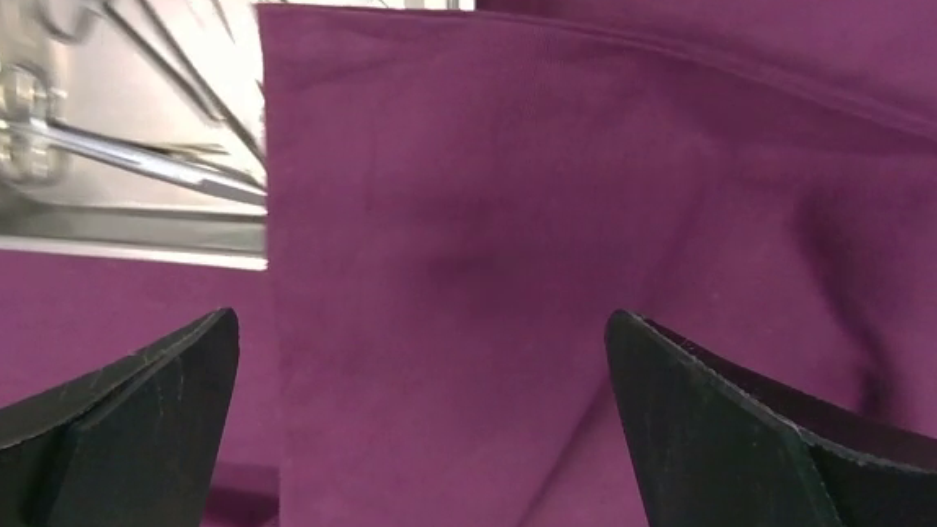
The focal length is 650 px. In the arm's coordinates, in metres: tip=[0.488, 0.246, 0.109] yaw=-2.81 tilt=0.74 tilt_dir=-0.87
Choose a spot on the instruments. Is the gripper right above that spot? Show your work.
Instruments: at (142, 28)
Where the gripper would land: (493, 259)
Error right in the picture ~ -0.141 m
Error up in the picture ~ 0.081 m
Picture right, in the arm's axes = (cos(yaw), sin(yaw)) = (cos(-2.81), sin(-2.81)) = (-0.946, -0.326)
Picture up, in the arm's axes = (-sin(yaw), cos(yaw)) = (0.326, -0.946)
Move = error right * picture right + error up * picture up = -0.141 * (-0.946, -0.326) + 0.081 * (0.326, -0.946) = (0.160, -0.031) m
New position = tip + move = (0.488, 0.246) + (0.160, -0.031) = (0.648, 0.215) m
Distance to move = sqrt(0.160**2 + (-0.031)**2) = 0.163 m
Lined up (within 0.02 m)? 0.163 >= 0.02, so no
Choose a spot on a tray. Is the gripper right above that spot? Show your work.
Tray: at (88, 234)
Where the gripper would land: (493, 259)
Error right in the picture ~ -0.161 m
Error up in the picture ~ 0.002 m
Picture right, in the arm's axes = (cos(yaw), sin(yaw)) = (cos(-2.81), sin(-2.81)) = (-0.946, -0.326)
Picture up, in the arm's axes = (-sin(yaw), cos(yaw)) = (0.326, -0.946)
Move = error right * picture right + error up * picture up = -0.161 * (-0.946, -0.326) + 0.002 * (0.326, -0.946) = (0.153, 0.051) m
New position = tip + move = (0.488, 0.246) + (0.153, 0.051) = (0.641, 0.297) m
Distance to move = sqrt(0.153**2 + 0.051**2) = 0.161 m
Lined up (within 0.02 m)? 0.161 >= 0.02, so no
